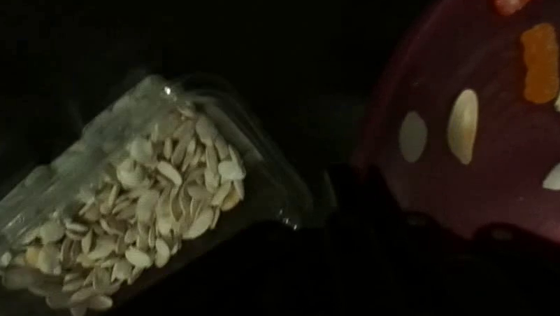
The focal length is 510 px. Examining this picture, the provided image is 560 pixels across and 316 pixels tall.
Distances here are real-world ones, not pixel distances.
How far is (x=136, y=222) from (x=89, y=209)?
3.4 centimetres

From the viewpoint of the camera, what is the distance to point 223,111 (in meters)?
0.29

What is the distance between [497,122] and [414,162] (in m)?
0.03

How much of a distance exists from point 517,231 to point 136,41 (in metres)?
0.22

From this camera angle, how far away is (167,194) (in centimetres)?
30.5

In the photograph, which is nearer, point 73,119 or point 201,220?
point 73,119

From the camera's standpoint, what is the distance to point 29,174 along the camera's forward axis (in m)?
0.28

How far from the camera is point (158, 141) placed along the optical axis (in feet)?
0.93

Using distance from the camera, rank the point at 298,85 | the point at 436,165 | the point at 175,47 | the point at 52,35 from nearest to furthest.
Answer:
1. the point at 436,165
2. the point at 52,35
3. the point at 175,47
4. the point at 298,85

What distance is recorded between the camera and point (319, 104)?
367 mm

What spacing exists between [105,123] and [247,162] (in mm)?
91

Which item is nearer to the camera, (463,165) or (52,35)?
(463,165)

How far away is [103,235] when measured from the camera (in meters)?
0.31

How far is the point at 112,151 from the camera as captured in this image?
0.27 m

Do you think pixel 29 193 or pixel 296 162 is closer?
pixel 29 193

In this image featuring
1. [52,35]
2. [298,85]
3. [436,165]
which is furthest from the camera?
[298,85]

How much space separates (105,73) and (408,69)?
177 millimetres

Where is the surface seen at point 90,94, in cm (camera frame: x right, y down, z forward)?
(-10.5, -3.5, 27.8)

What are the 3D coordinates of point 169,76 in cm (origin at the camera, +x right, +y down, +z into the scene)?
(-6.5, -4.8, 29.7)

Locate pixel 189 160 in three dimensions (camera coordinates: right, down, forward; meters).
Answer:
(-0.054, 0.001, 0.300)

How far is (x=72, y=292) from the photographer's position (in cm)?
31.2

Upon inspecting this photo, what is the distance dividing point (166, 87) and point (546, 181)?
7.56 inches

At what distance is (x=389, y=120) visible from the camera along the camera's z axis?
0.17 metres
